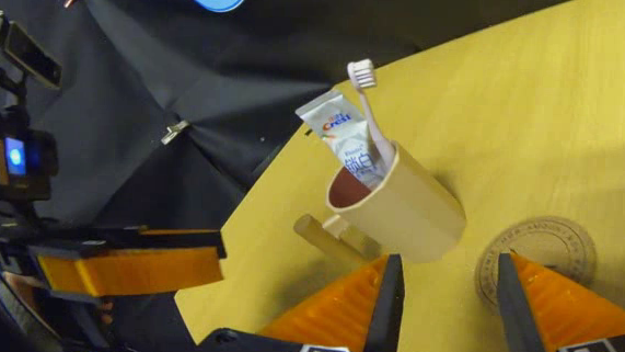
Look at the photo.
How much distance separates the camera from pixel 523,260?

127 mm from the camera.

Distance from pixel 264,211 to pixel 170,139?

~636 mm

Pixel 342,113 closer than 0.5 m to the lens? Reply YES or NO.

YES

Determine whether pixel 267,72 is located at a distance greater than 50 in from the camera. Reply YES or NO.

NO

